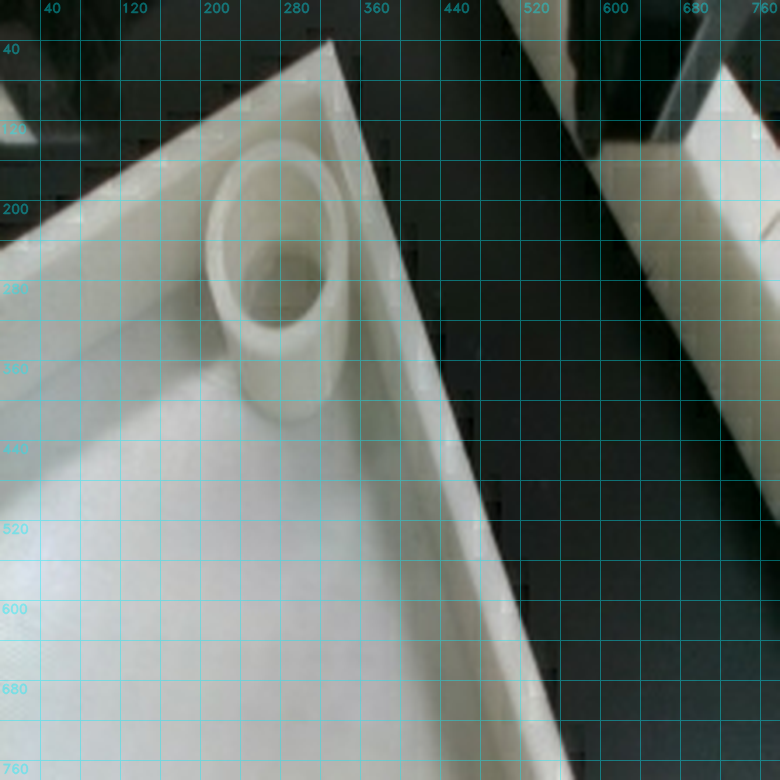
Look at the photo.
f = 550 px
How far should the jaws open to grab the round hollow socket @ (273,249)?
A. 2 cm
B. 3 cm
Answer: B. 3 cm
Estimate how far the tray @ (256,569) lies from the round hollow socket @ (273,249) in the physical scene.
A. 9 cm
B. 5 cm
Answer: B. 5 cm
